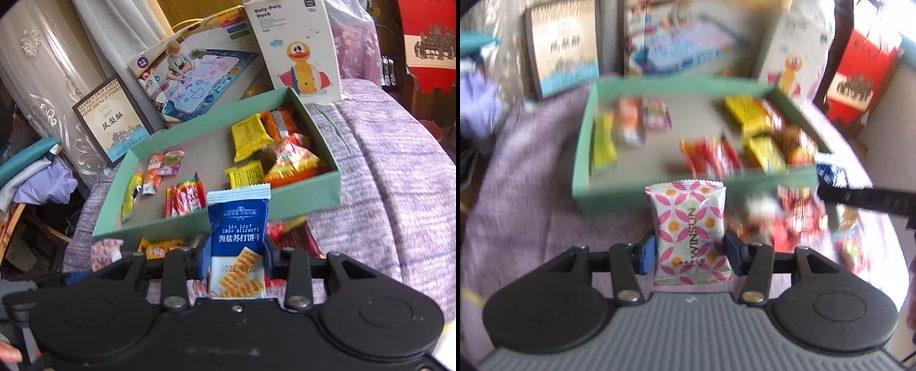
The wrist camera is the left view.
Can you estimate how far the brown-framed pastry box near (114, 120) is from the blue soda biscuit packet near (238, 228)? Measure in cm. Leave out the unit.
54.6
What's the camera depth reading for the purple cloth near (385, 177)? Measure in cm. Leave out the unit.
22.5
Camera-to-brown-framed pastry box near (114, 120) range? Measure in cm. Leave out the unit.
50.2
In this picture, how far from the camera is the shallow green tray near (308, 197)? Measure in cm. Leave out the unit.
22.4
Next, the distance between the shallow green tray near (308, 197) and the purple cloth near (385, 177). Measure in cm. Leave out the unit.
11.6
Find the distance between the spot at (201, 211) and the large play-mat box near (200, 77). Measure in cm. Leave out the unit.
35.2
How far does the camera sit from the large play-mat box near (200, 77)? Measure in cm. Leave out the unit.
43.9
